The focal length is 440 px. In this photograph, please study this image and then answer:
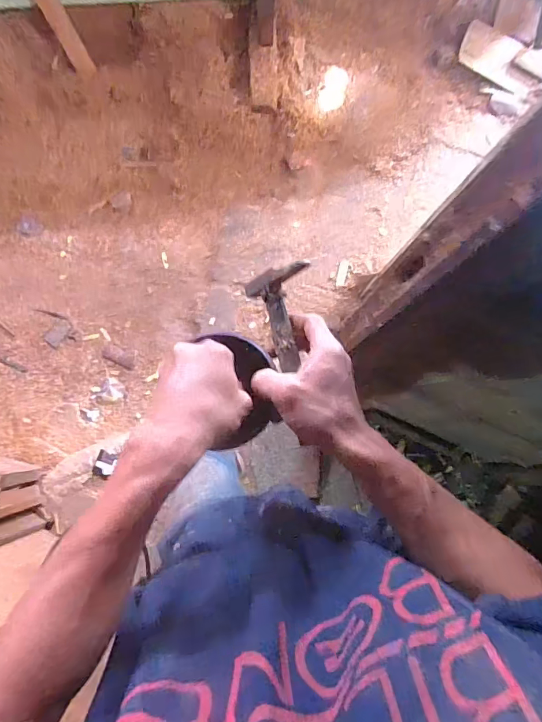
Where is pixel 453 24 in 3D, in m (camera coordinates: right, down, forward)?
(0.710, -1.312, 1.712)

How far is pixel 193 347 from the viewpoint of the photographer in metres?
0.354

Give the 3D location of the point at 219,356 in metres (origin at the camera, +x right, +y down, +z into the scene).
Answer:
(-0.041, -0.004, 0.356)

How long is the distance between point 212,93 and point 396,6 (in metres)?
0.806

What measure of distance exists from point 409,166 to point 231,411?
1574 millimetres

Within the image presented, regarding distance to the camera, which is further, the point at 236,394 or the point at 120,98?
the point at 120,98

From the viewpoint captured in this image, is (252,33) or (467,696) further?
(252,33)

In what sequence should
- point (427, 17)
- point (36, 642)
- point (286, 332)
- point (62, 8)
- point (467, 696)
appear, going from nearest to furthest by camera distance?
point (467, 696) < point (36, 642) < point (286, 332) < point (62, 8) < point (427, 17)

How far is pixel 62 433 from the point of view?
1.389 metres

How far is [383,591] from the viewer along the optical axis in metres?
0.312

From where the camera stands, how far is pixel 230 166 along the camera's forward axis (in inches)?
63.37

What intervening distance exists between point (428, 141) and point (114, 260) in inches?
48.11

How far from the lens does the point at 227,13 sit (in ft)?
5.251

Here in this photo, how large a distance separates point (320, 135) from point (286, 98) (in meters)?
0.196

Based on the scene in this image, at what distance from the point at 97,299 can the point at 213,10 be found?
1.132 metres

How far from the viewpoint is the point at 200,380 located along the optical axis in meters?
0.342

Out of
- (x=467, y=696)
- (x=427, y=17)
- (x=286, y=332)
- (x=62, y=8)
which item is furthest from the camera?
(x=427, y=17)

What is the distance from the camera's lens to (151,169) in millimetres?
1594

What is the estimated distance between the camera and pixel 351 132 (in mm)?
1663

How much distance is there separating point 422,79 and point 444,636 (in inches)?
77.91

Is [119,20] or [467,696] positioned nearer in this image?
[467,696]

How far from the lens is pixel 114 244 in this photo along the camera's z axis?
1.547 metres

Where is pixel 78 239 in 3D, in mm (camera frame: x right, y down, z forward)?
(-679, -429, 1548)
